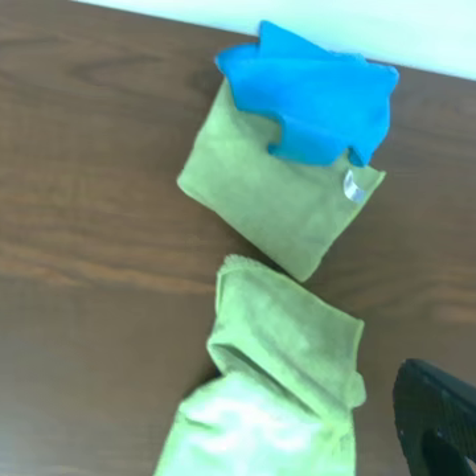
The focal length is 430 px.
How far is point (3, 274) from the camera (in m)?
0.396
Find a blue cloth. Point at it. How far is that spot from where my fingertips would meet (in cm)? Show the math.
Where the fingertips would meet: pixel (178, 393), depth ≈ 9.5 cm
Blue cloth: pixel (303, 85), depth ≈ 48.7 cm
Forward = object depth - fingertip depth = 48.7 - 9.5 = 39.2 cm
Right of the fingertips ≈ 14.1 cm
Down from the fingertips ≈ -20.6 cm
Total distance = sqrt(forward^2 + right^2 + down^2) = sqrt(39.2^2 + 14.1^2 + (-20.6)^2) = 46.5 cm
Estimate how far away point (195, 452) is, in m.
0.360
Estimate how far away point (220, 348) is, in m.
0.381
